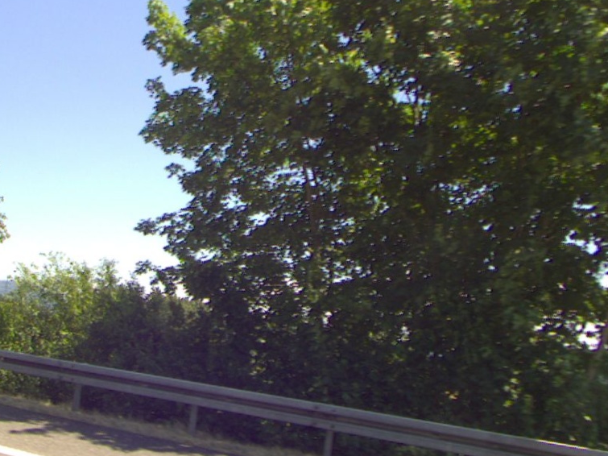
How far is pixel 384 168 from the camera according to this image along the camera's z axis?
1536 cm

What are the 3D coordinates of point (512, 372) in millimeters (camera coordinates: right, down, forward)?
(2855, 1985, 11914)

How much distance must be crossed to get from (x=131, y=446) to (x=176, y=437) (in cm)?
130

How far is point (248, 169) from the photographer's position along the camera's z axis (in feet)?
47.6

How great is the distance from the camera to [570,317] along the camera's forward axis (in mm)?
14664

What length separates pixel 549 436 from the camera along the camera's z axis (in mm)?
11139

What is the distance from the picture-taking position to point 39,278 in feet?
52.1

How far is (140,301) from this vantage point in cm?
1450

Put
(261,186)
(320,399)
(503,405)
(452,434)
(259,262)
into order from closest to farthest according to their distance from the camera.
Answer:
(452,434) < (503,405) < (320,399) < (259,262) < (261,186)

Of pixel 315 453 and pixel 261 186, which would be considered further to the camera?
pixel 261 186

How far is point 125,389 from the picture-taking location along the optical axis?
1108cm

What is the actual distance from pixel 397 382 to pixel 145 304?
5017 millimetres

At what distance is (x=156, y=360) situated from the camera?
518 inches

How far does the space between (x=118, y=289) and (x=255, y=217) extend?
11.6ft

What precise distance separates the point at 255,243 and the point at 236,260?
2889 millimetres

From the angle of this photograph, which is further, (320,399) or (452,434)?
(320,399)

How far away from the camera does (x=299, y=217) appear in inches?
624

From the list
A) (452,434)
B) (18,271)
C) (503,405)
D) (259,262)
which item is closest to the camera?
(452,434)

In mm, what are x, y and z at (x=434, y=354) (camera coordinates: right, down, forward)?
(1842, 1779, 12132)

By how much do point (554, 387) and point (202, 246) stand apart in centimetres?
551

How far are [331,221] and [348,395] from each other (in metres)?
2.68

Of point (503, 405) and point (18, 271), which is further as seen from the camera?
point (18, 271)

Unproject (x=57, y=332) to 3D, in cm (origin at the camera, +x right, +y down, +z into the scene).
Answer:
(-515, 207, 1609)
